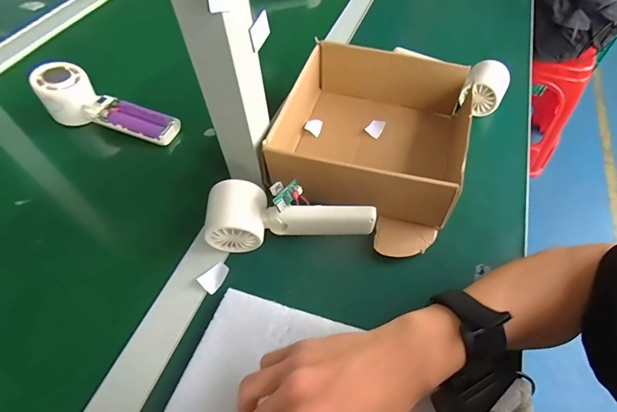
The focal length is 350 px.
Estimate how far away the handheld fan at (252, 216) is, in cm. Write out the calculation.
Opposite edges: (207, 199), (371, 232)
Real size: about 16.7 cm
Apparent size = sqrt((371 - 207)^2 + (232 - 199)^2) = 167 px
Depth = focal length * real size / apparent size = 350 * 16.7 / 167 = 35.0 cm
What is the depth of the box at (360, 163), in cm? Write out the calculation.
Opposite edges: (380, 49), (380, 254)
Real size: about 24.1 cm
Apparent size = 254 - 49 = 205 px
Depth = focal length * real size / apparent size = 350 * 24.1 / 205 = 41.1 cm
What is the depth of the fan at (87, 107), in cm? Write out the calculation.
Opposite edges: (31, 72), (168, 144)
Real size: about 19.1 cm
Apparent size = sqrt((168 - 31)^2 + (144 - 72)^2) = 155 px
Depth = focal length * real size / apparent size = 350 * 19.1 / 155 = 43.1 cm
